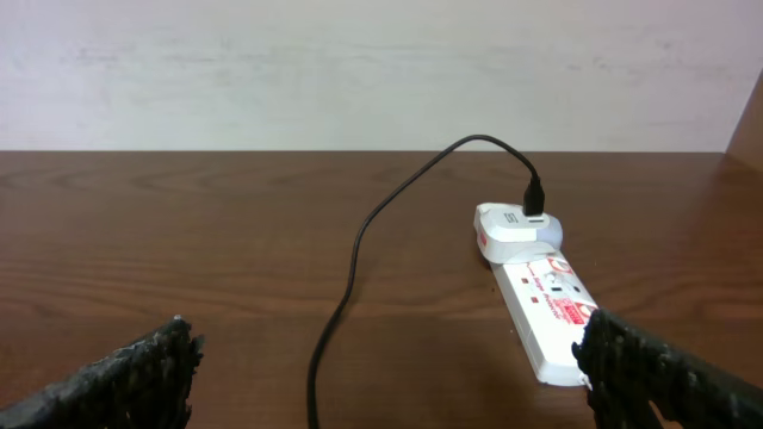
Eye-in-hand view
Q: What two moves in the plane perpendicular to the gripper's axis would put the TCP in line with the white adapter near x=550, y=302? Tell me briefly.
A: Go 13.2 cm to the right and 11.6 cm down.
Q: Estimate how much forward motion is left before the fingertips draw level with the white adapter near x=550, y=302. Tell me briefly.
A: About 17.2 cm, forward only.
